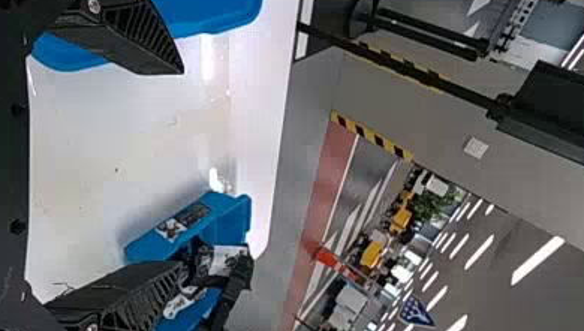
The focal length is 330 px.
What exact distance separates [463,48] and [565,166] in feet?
3.186

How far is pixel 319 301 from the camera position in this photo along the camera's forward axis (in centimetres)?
743.8

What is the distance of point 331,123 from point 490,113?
5.753ft

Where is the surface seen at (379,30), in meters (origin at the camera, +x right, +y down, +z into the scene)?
(0.737, -1.133, 2.697)

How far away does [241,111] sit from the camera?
571 mm

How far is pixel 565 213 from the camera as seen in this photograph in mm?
2054

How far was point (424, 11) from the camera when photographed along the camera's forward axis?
3638 mm

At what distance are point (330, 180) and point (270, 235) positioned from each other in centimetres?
103.8

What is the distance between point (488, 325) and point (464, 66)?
3.679m

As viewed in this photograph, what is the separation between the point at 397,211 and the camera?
30.227 ft

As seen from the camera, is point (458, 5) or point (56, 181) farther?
point (458, 5)

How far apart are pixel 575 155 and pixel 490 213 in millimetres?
6384

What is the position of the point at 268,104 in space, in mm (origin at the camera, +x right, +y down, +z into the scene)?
(-44, -118, 625)

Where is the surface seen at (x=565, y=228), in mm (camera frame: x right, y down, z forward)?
(1832, 422, 2093)

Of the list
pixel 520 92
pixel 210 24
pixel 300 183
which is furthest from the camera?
pixel 300 183

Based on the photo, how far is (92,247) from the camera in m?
0.450

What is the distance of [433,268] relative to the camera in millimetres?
8124

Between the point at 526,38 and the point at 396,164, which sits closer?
the point at 396,164

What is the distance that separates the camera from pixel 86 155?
381 millimetres

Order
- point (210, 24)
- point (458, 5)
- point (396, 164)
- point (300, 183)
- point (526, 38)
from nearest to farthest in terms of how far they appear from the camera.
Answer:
point (210, 24)
point (300, 183)
point (458, 5)
point (396, 164)
point (526, 38)

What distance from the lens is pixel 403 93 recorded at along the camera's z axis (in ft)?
7.841

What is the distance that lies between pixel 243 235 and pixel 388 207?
9027 millimetres

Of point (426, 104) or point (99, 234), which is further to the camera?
point (426, 104)
